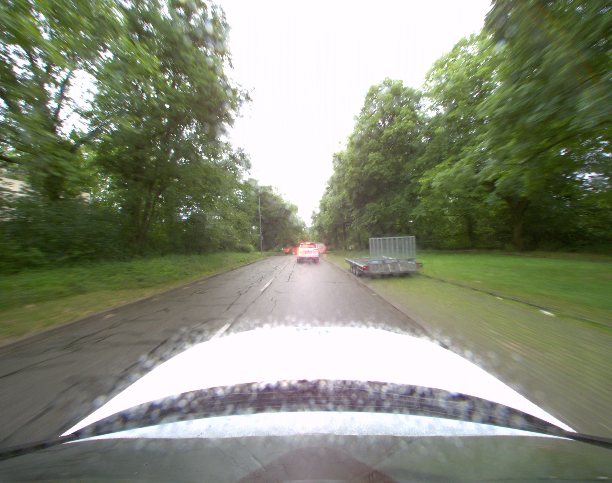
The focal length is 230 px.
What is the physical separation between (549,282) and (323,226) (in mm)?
23166

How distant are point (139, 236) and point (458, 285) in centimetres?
1551

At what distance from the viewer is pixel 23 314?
4.87 meters

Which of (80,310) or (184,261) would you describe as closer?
(80,310)

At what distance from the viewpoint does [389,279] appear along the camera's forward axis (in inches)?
346

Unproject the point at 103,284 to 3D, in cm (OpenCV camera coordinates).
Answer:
(-679, 144, 750)

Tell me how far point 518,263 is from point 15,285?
18010 millimetres

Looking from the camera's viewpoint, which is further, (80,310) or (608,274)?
(608,274)

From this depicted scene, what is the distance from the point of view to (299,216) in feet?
179

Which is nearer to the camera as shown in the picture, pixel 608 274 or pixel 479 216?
pixel 608 274

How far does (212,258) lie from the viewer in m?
14.7

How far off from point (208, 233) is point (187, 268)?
23.5 ft

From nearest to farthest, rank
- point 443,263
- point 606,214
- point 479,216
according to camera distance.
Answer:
1. point 443,263
2. point 606,214
3. point 479,216

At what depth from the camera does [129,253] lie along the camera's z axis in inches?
496

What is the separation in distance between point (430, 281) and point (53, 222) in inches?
645

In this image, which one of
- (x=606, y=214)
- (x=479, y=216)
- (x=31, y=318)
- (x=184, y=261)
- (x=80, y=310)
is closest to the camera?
(x=31, y=318)

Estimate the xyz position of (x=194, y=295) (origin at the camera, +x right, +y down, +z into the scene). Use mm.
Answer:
(-3825, 1808, 7573)

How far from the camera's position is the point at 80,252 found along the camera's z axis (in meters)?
9.27

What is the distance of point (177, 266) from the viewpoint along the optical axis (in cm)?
1026

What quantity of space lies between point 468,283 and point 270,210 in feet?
135

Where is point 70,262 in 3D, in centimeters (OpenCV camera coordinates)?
(-985, 92, 938)

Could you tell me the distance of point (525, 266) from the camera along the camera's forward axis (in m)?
8.84

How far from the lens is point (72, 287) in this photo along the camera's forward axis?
6.71 m
